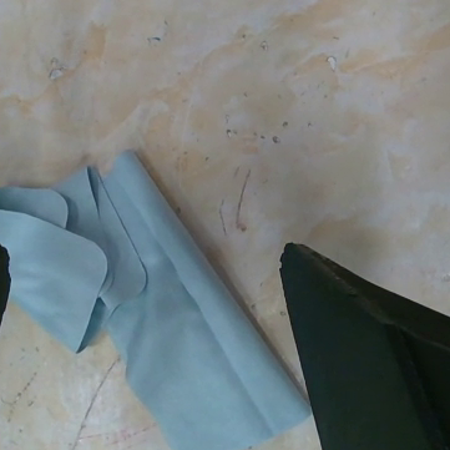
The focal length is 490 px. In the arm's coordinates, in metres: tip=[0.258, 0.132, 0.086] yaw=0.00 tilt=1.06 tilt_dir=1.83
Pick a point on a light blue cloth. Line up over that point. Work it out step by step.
Light blue cloth: pixel (104, 257)
Spot straight below the gripper: (218, 252)
Offset right in the image: about -0.051 m
Offset up in the image: about -0.003 m
Image right, in the arm's axes = (cos(yaw), sin(yaw)) = (cos(0.00), sin(0.00)) = (1.000, 0.000)
Image up, in the arm's axes = (-sin(yaw), cos(yaw)) = (0.000, 1.000)
Move = offset right * image right + offset up * image up = -0.051 * (1.000, 0.000) + (-0.003) * (0.000, 1.000) = (-0.051, -0.003) m
New position = tip + move = (0.258, 0.132) + (-0.051, -0.003) = (0.207, 0.129) m
Distance to move = sqrt((-0.051)^2 + (-0.003)^2) = 0.051 m
Lined up before the move (within 0.02 m)? 0.051 >= 0.02, so no
